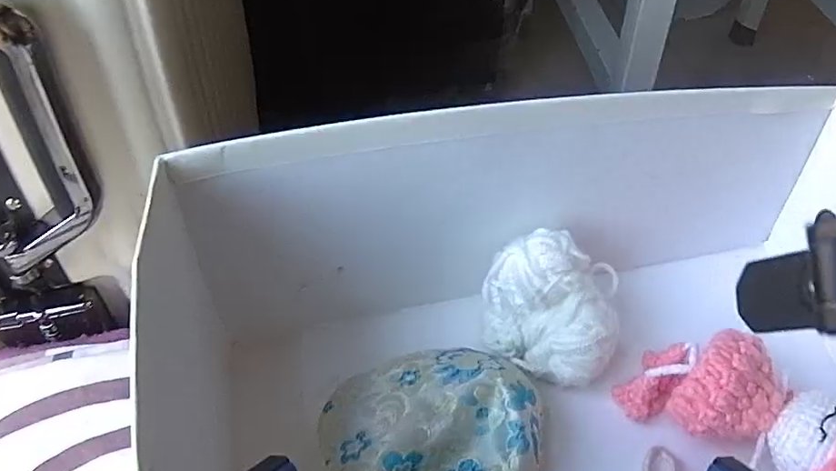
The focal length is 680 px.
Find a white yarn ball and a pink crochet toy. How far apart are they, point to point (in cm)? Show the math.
White yarn ball: at (549, 304), depth: about 28.3 cm
Pink crochet toy: at (721, 395), depth: about 26.3 cm
Offset in the image plane: about 7.8 cm
Depth offset = 28.3 - 26.3 = 2.0 cm
Distance = sqrt(offset in the image plane^2 + depth offset^2) = sqrt(7.8^2 + 2.0^2) = 8.1 cm
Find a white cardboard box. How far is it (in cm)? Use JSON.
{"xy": [413, 172], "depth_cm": 25.4}
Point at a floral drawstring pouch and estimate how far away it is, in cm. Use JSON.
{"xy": [435, 445], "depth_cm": 25.4}
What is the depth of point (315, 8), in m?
0.559
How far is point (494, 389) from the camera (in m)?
0.268
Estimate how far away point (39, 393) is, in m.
0.273
